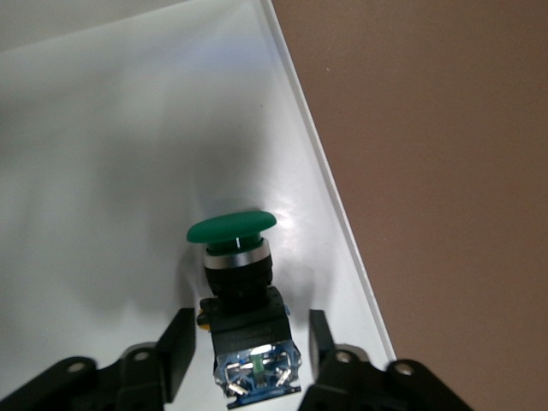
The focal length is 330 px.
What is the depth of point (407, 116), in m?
0.244
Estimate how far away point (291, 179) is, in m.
0.194
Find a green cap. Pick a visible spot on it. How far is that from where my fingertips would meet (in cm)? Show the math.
Where the fingertips would meet: at (254, 327), depth ≈ 16.4 cm
Green cap: at (233, 229), depth ≈ 14.1 cm
Ahead = object depth - fingertip depth = 14.1 - 16.4 = -2.3 cm
Right of the fingertips ≈ -0.7 cm
Down from the fingertips ≈ -5.0 cm
Distance = √(ahead² + right² + down²) = √((-2.3)² + (-0.7)² + (-5.0)²) = 5.5 cm
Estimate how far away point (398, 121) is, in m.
0.243
